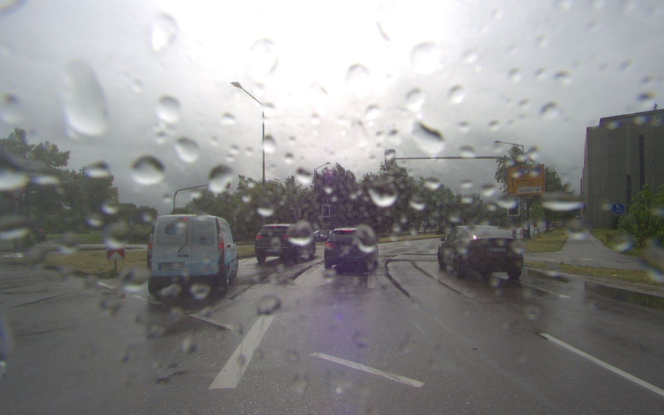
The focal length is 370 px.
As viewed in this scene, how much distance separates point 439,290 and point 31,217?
38468mm

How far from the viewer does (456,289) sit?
915 centimetres

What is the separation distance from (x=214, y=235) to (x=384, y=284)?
15.3 feet

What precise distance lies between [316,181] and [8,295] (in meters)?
46.8

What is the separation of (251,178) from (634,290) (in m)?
42.9

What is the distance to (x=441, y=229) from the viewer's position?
56.3 metres

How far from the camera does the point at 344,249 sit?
12.9 m

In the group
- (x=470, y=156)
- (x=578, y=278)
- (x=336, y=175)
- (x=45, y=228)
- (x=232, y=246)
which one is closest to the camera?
(x=232, y=246)

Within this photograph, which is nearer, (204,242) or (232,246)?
(204,242)

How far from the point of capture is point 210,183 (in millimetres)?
33223

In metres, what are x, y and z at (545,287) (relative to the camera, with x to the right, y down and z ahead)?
(5.58, 2.01, 9.50)

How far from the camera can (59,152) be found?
111 ft

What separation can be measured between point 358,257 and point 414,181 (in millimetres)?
61687

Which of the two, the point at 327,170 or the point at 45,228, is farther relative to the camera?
the point at 327,170

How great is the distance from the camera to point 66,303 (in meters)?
10.8

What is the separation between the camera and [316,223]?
6074 cm

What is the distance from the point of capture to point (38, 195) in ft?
106

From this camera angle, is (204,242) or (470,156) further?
(470,156)

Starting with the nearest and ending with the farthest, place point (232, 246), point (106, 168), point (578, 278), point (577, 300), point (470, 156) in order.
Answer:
point (577, 300), point (232, 246), point (578, 278), point (470, 156), point (106, 168)

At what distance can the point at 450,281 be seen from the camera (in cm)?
1066

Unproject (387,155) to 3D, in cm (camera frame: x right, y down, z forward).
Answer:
(345, -306, 2273)

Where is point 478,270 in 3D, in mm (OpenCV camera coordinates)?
(4332, 1783, 10797)

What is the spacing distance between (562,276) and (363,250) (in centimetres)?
651
